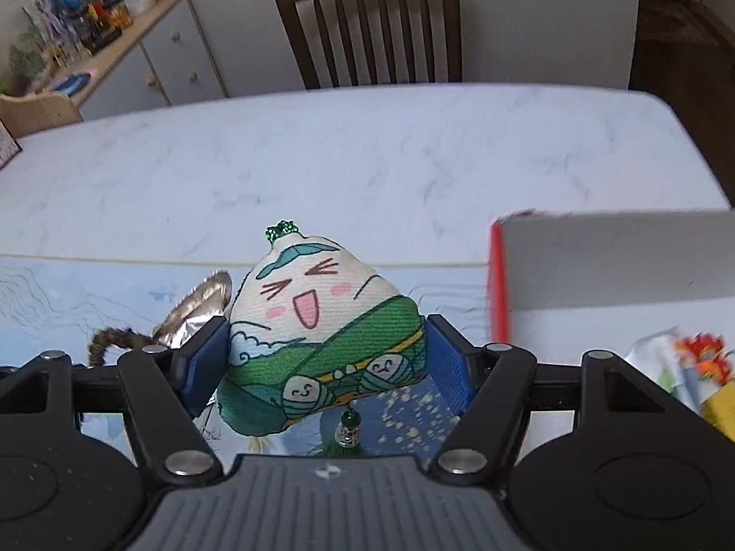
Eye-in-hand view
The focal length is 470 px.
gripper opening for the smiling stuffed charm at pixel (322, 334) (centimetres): 5.4
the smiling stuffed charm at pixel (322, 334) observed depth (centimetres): 12.5
